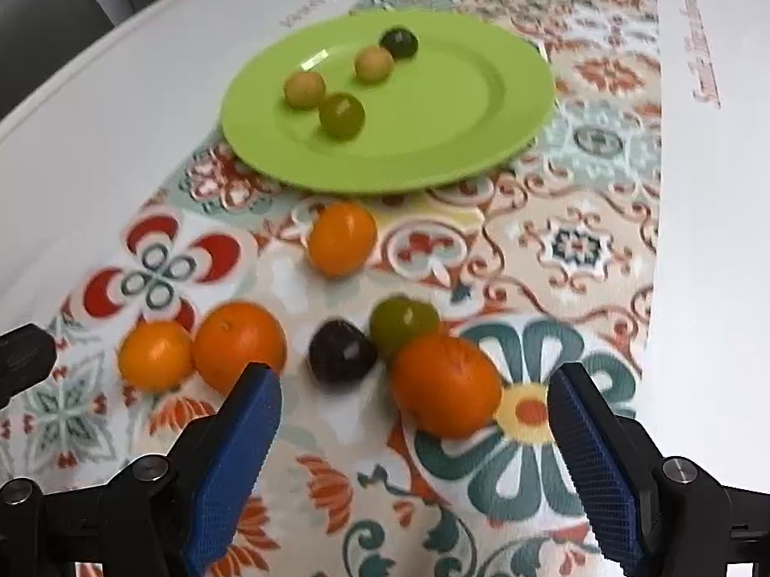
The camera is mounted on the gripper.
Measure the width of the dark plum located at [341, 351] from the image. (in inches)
1.1
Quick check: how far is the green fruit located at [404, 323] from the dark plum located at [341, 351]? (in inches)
1.1
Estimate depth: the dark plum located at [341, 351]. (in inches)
7.3
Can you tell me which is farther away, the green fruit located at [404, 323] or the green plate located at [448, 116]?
green plate
